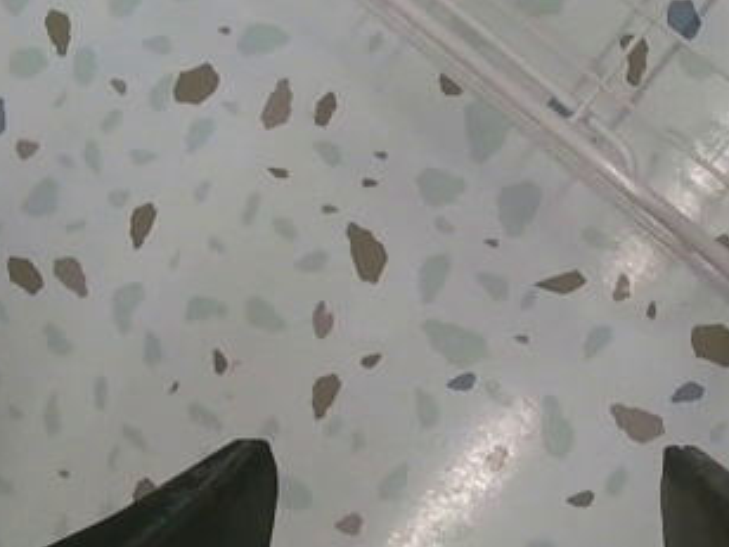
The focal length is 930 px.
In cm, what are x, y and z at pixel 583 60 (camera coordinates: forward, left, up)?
(34.1, -8.2, 8.0)

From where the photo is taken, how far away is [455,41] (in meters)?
0.36

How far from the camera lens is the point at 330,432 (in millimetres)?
372

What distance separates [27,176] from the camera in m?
0.43

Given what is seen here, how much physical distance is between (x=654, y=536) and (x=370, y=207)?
166 millimetres

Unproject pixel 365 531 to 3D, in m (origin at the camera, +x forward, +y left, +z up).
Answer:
(0.365, -0.001, -0.102)

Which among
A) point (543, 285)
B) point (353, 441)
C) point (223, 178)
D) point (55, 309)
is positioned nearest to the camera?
point (543, 285)

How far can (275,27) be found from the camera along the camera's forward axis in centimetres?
38.7

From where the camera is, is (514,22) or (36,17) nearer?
(514,22)

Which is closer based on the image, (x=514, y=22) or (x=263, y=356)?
(x=514, y=22)

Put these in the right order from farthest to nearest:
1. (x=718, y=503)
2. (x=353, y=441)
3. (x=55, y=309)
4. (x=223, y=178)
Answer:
1. (x=55, y=309)
2. (x=223, y=178)
3. (x=353, y=441)
4. (x=718, y=503)

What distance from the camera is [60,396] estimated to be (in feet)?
1.37

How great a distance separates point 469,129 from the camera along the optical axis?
35.6 cm

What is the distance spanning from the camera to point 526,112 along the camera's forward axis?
1.144 ft

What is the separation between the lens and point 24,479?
0.42m

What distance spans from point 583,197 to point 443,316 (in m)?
0.07

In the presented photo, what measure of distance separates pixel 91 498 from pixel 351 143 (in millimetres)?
187

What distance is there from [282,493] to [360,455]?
3.7cm

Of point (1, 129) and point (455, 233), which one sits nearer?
point (455, 233)

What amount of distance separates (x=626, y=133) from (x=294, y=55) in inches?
5.42

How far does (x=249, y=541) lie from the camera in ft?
0.44

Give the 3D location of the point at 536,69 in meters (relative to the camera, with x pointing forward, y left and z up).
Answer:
(0.348, -0.065, 0.077)

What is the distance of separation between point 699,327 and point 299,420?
0.16 metres
